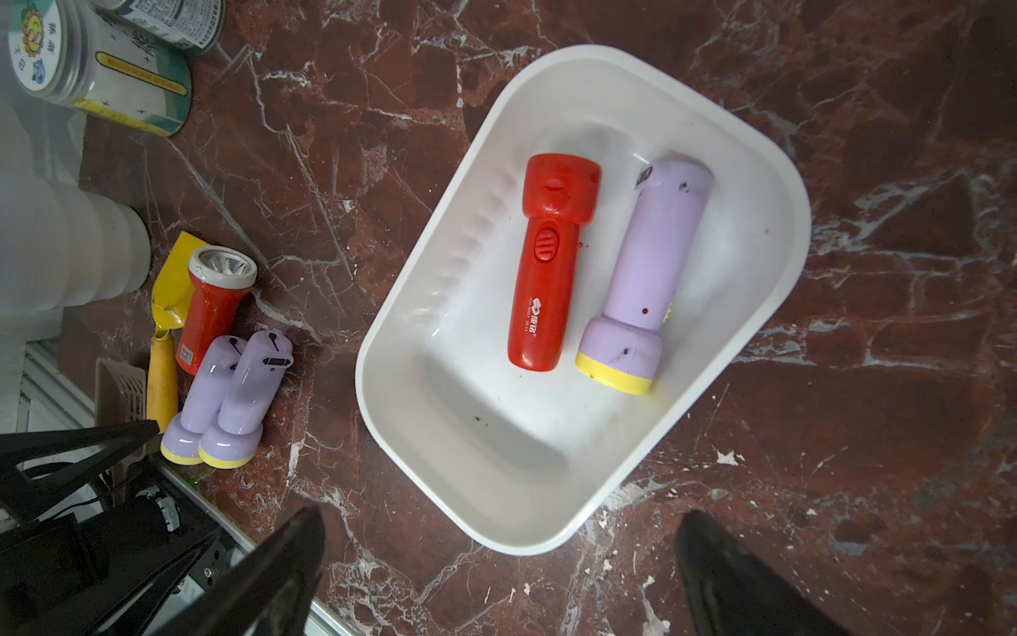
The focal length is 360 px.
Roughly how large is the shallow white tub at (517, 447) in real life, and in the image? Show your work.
Actual span: about 24.8 cm
Opposite edges: (402, 468), (721, 107)
Span in pixels = sqrt((721 - 402)^2 + (468 - 107)^2) = 482 px
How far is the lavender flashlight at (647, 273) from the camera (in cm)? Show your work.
Actual span: about 3.4 cm
Opposite edges: (616, 263), (677, 284)
Span in pixels = sqrt((677 - 616)^2 + (284 - 263)^2) = 65 px
Depth = focal length * actual span / span in pixels = 360 * 3.4 / 65 = 18.8 cm
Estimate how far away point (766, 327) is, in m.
0.21
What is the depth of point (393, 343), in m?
0.25
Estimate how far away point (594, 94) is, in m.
0.20
